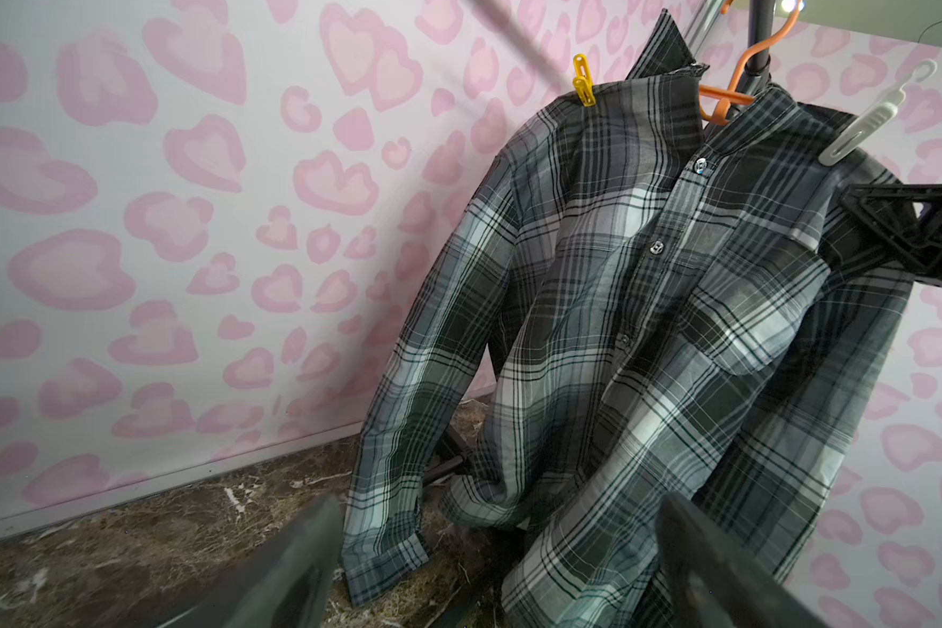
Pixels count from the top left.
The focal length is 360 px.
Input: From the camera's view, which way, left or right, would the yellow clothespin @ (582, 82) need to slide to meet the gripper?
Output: left
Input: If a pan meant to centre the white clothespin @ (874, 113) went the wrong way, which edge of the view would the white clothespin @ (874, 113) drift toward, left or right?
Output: right
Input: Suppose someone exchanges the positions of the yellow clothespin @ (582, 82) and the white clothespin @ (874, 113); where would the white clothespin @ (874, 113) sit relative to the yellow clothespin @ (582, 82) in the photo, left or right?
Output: left
